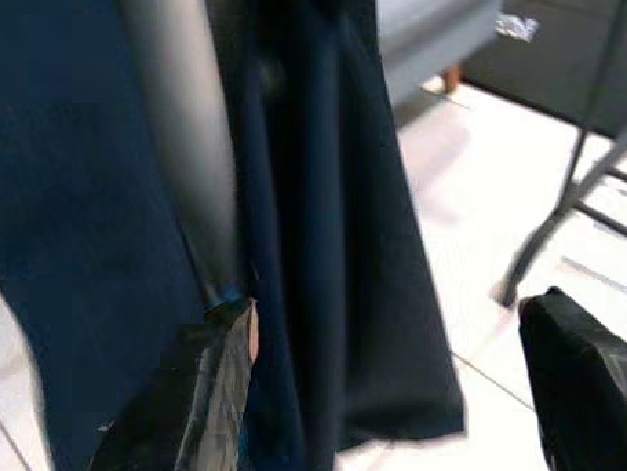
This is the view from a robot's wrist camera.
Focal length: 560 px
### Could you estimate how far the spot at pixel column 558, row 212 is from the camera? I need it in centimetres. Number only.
85.3

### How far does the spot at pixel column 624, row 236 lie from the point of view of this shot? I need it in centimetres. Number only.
82.9

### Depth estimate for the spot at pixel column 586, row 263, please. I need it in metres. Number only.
0.875

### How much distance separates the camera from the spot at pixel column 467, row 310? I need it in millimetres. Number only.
862

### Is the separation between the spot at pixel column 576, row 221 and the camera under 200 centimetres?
yep

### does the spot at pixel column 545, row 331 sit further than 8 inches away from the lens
nope

